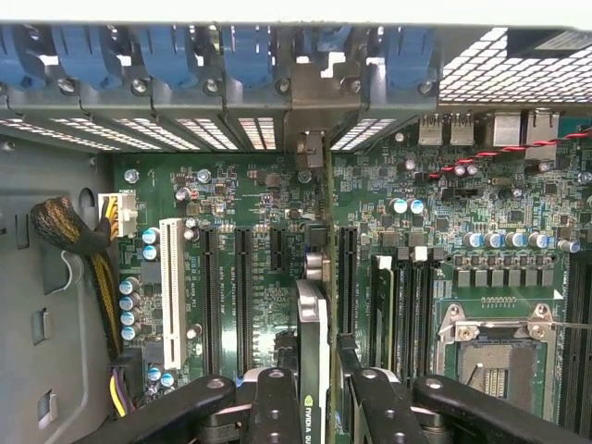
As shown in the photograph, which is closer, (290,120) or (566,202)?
(290,120)

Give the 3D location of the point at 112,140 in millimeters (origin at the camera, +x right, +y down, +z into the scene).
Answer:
(-81, -39, 161)

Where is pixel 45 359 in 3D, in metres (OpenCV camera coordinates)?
(-0.111, 0.059, 0.161)

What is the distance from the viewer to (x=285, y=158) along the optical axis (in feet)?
0.698

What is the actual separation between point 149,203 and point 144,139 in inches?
2.36

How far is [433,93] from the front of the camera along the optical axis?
0.106m

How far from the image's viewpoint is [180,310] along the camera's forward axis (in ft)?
0.686

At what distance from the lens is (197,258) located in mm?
215

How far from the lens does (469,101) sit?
0.584 feet

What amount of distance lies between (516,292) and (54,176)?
0.863ft

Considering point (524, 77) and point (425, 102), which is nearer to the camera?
point (425, 102)

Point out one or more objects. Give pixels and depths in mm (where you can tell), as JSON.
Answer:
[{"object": "gpu", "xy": [314, 362]}, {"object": "motherboard", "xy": [269, 278], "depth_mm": 219}]

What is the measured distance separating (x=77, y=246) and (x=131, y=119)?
6.5cm

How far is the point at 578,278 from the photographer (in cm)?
22.2

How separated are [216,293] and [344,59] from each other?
15.6 centimetres

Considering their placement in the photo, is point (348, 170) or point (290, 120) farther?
point (348, 170)

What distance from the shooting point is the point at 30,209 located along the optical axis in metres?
0.150

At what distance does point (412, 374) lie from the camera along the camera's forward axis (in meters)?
0.224
